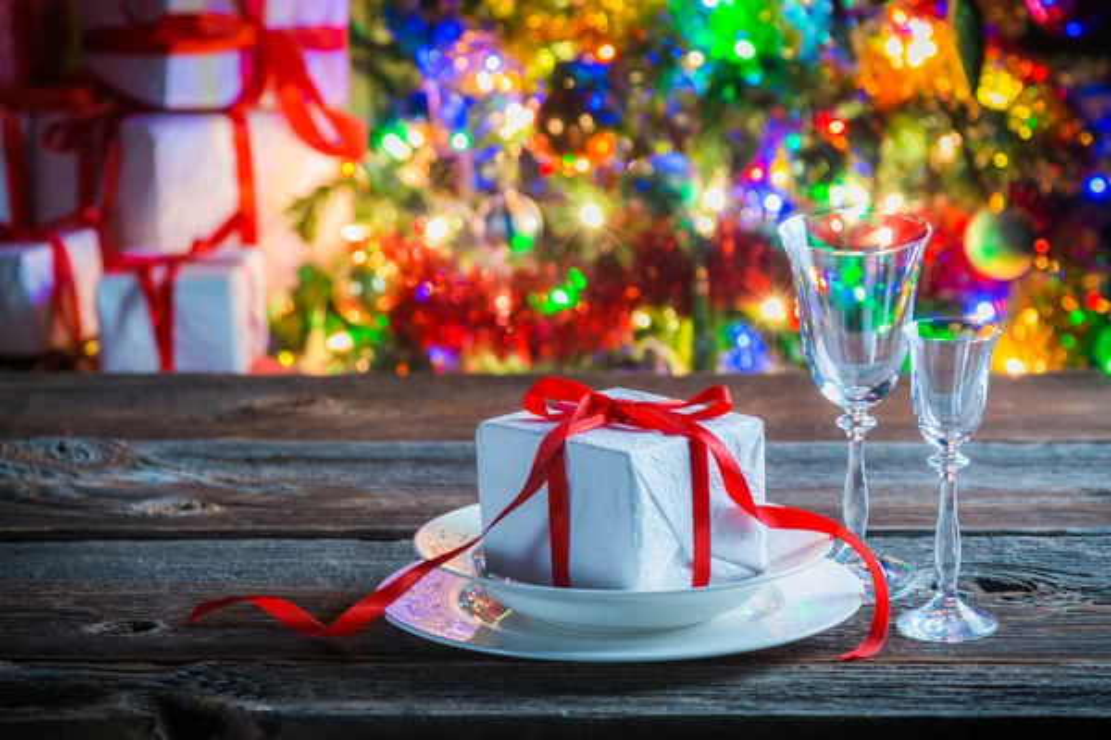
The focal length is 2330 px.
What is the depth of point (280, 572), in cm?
145.0
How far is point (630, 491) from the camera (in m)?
1.257
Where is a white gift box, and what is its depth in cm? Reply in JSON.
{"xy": [619, 504], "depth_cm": 126.2}
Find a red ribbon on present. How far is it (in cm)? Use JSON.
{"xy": [550, 472], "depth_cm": 127.6}
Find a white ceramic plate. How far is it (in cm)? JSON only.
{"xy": [549, 642], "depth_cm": 128.7}
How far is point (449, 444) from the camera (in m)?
1.780
